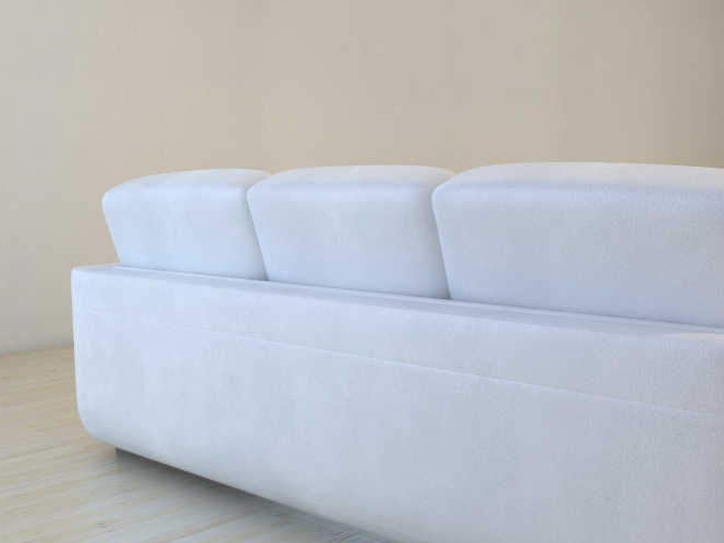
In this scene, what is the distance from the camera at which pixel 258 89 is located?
18.5 ft

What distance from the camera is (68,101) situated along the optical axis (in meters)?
4.74

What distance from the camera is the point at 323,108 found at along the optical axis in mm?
6056

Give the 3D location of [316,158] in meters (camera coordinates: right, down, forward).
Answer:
(-0.29, -0.70, 6.03)

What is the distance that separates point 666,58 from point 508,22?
2619mm

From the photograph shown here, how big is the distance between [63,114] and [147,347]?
8.27 ft

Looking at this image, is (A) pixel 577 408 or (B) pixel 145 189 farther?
(B) pixel 145 189

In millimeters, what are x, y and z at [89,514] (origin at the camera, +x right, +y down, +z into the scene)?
(-684, 610, 2368)

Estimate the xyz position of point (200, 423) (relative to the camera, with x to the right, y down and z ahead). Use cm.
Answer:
(-41, 39, 244)

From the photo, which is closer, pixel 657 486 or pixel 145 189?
pixel 657 486

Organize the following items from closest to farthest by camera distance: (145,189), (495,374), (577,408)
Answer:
(577,408)
(495,374)
(145,189)

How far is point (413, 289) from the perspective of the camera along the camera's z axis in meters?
2.11

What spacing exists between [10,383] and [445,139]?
3.96 metres

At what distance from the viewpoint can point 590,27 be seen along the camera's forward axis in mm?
8335

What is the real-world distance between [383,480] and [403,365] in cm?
26

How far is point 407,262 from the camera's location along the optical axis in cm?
209

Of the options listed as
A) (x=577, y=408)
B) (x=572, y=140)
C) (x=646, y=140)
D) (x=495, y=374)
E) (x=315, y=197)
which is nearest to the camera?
(x=577, y=408)

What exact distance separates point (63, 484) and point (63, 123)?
2584mm

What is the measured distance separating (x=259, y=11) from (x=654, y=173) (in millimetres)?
4257

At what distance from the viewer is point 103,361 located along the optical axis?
2727 mm

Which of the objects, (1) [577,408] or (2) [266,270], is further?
(2) [266,270]

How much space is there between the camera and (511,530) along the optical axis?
5.97 ft

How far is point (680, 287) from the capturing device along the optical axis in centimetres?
169
